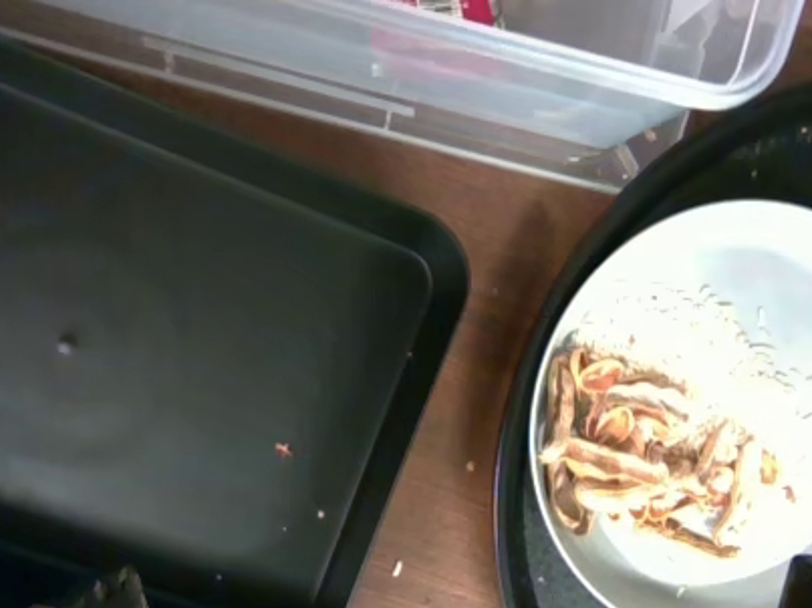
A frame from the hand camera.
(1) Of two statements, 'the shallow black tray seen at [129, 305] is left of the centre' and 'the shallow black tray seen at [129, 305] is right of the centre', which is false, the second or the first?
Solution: the second
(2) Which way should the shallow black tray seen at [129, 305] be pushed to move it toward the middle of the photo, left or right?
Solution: right
